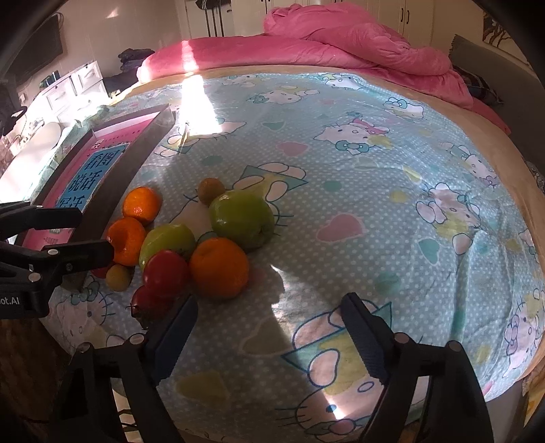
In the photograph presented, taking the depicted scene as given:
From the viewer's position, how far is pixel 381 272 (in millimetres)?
131

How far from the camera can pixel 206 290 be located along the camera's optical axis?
0.123m

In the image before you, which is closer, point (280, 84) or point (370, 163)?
point (370, 163)

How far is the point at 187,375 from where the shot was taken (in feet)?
0.345

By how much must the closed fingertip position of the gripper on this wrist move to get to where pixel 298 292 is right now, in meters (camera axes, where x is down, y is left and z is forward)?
(-0.002, -0.017, 0.002)

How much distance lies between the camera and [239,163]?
0.212 meters

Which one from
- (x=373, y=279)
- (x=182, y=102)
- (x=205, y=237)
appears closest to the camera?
(x=373, y=279)

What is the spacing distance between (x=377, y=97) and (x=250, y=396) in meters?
0.518

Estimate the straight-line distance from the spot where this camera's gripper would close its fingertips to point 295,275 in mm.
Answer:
22

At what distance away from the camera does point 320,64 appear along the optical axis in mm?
504

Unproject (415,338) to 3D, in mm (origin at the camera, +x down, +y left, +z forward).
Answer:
(68, -98, 104)

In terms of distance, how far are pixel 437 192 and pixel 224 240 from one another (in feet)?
0.800

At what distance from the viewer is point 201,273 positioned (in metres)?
0.121

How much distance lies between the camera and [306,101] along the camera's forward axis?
302 millimetres

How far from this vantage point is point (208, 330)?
12.2 centimetres

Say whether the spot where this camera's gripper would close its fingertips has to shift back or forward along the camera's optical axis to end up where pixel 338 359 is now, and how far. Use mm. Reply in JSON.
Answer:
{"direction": "back", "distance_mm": 25}

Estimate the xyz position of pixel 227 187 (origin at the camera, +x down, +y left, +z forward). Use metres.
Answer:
(-0.049, 0.041, 0.194)

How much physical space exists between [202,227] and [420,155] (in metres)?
0.287

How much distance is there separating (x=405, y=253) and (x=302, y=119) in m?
0.230

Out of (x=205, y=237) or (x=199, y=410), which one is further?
(x=205, y=237)

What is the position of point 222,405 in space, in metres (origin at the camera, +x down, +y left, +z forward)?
(0.103, 0.029, 0.096)

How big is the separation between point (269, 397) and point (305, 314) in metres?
0.057

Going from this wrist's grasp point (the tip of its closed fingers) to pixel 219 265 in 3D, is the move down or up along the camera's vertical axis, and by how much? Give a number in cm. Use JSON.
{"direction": "up", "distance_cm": 2.0}

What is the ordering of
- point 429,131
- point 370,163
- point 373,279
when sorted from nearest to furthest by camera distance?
point 373,279 < point 370,163 < point 429,131

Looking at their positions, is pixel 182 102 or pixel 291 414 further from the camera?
pixel 182 102

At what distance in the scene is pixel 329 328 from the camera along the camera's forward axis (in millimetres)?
113
